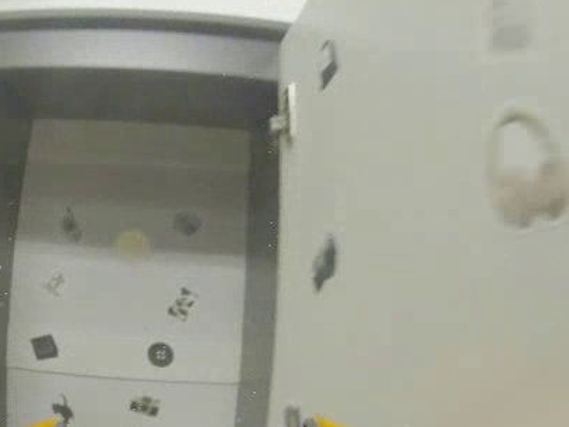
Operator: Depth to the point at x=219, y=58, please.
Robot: About 46.3 centimetres.
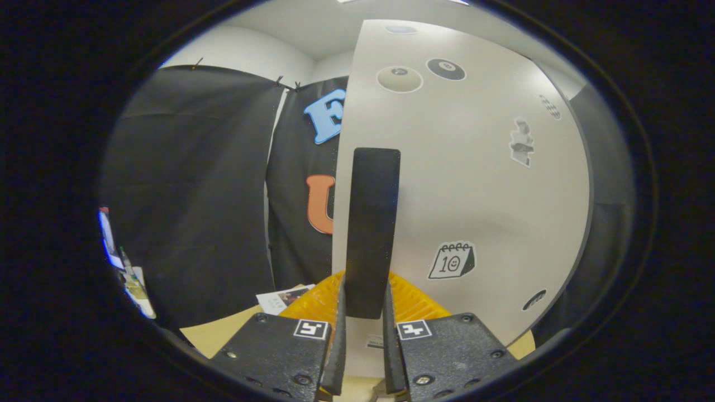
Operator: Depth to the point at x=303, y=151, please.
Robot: About 97.4 centimetres.
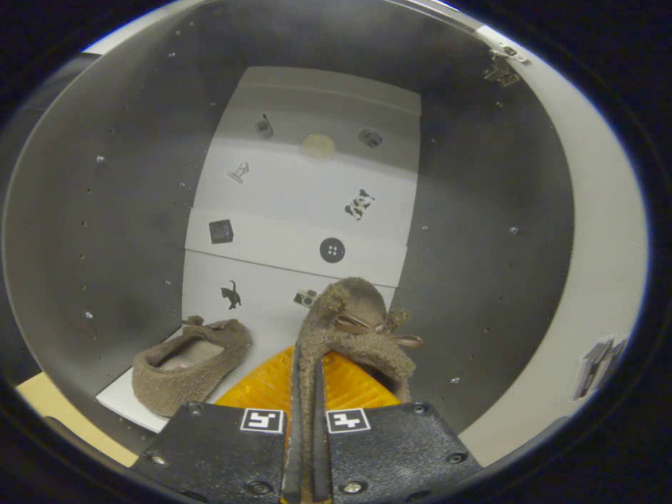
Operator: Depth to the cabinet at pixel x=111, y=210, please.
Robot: About 13.1 centimetres.
